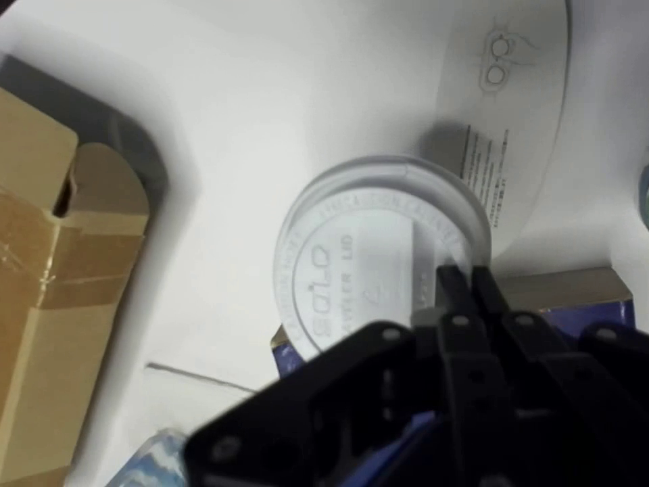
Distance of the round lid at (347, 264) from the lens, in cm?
18.6 cm.
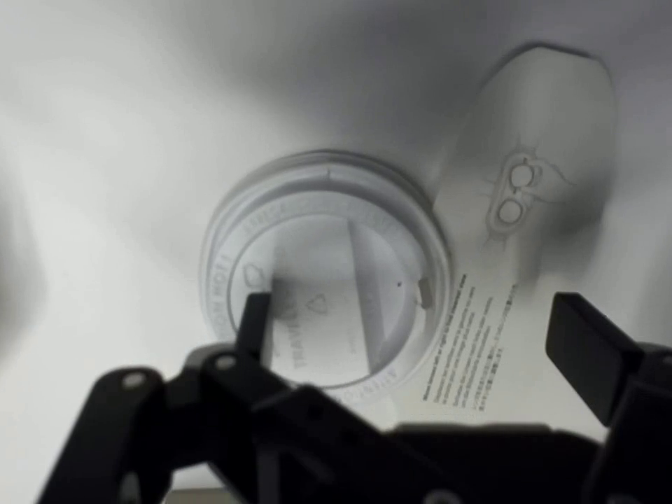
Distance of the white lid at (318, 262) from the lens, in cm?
18.6 cm.
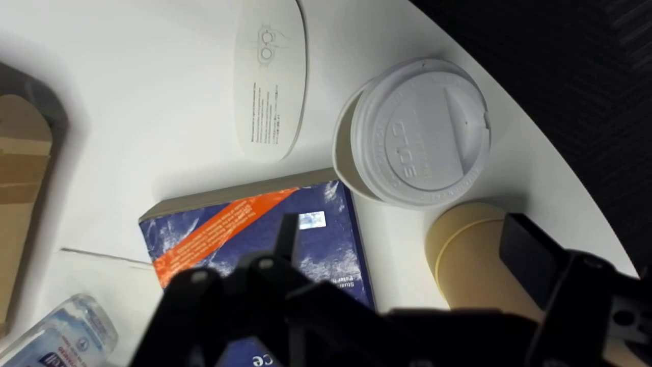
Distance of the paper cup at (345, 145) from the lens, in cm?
23.4 cm.
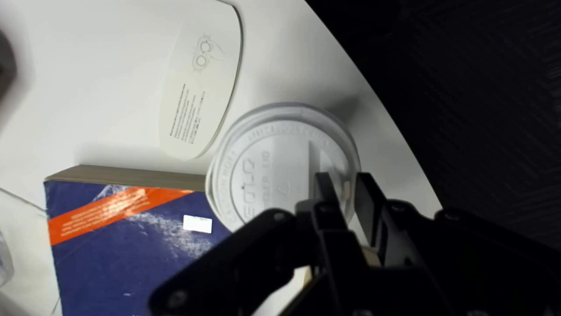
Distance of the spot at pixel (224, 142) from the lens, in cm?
18.1 cm.
